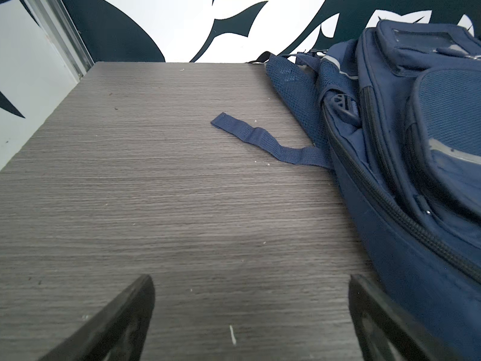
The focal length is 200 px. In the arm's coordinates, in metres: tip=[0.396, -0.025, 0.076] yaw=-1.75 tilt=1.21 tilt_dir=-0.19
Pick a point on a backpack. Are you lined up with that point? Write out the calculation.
Backpack: pixel (437, 162)
Spot straight below the gripper: (244, 314)
Gap right in the image ≈ 0.131 m
Gap up in the image ≈ 0.072 m
Image right, in the arm's axes = (cos(yaw), sin(yaw)) = (cos(-1.75), sin(-1.75)) = (-0.178, -0.984)
Image up, in the arm's axes = (-sin(yaw), cos(yaw)) = (0.984, -0.178)
Move = gap right * image right + gap up * image up = 0.131 * (-0.178, -0.984) + 0.072 * (0.984, -0.178) = (0.048, -0.142) m
Goal = tip + move = (0.396, -0.025) + (0.048, -0.142) = (0.444, -0.167) m
Distance to move = sqrt(0.048^2 + (-0.142)^2) = 0.150 m
Lined up (within 0.02 m)? 0.150 >= 0.02, so no
